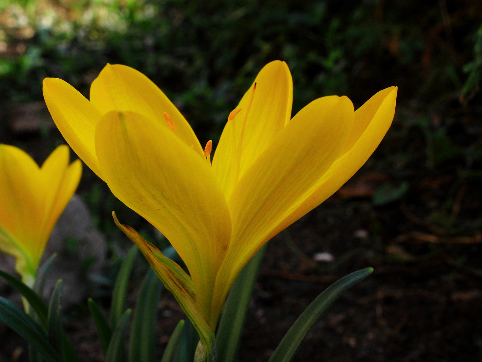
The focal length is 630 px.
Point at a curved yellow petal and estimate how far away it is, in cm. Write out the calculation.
Location: (282, 181)
Edges: (212, 315), (340, 97)
Span in the image = sqrt((340 - 212)^2 + (315 - 97)^2) = 253 px
Real span ≈ 3.9 cm
Distance from the camera = focal length * real span / span in the image = 630 * 3.9 / 253 = 9.7 cm
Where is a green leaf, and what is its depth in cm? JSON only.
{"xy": [299, 336], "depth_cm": 12.1}
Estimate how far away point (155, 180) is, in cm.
9.6
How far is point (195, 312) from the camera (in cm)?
10.6
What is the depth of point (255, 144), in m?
0.119
